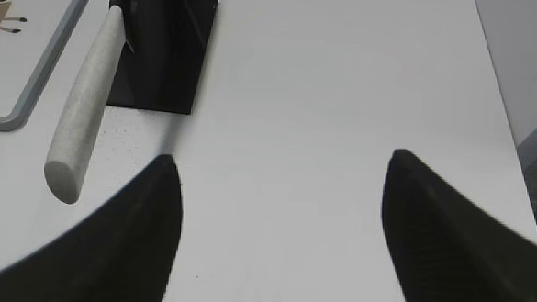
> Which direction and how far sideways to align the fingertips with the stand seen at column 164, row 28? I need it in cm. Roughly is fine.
My estimate is 10 centimeters left.
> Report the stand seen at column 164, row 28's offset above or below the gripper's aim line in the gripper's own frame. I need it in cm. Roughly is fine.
Move the gripper 4 centimeters down.
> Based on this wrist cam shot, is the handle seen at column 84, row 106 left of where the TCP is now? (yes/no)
Yes
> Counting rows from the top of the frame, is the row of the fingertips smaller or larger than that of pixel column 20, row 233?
The row number is smaller for the fingertips.
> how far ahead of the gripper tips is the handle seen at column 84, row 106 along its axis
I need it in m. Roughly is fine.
About 0.14 meters.
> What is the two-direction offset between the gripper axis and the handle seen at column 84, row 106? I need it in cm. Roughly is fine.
Go 12 centimeters left and 4 centimeters down.
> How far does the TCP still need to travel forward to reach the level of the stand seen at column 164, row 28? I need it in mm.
291 millimeters forward.
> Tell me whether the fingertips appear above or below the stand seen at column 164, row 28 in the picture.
The fingertips appear below the stand seen at column 164, row 28 in the picture.
